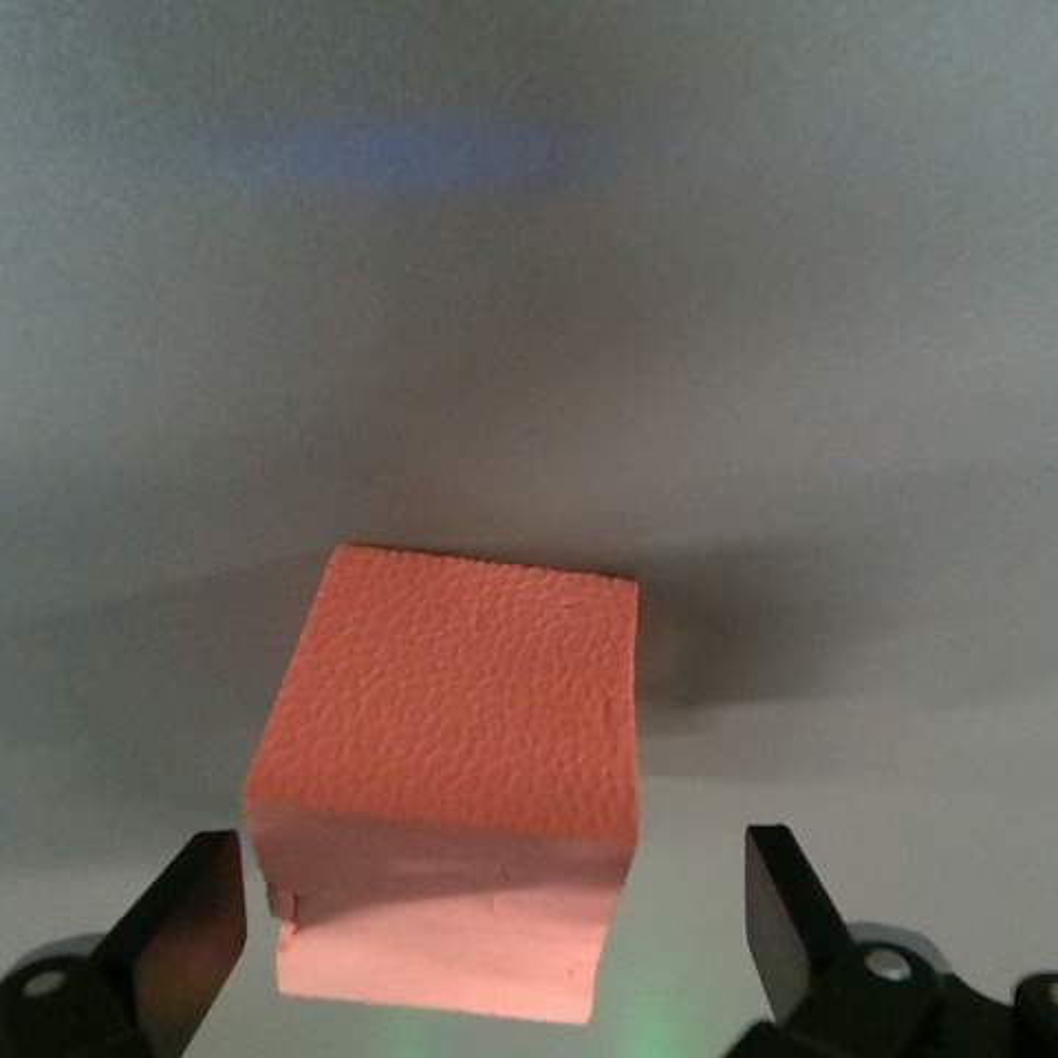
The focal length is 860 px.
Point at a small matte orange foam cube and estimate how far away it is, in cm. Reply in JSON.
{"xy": [441, 794], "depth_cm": 12.9}
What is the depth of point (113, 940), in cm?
11.5
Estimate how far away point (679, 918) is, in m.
0.248
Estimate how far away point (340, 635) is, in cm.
15.0
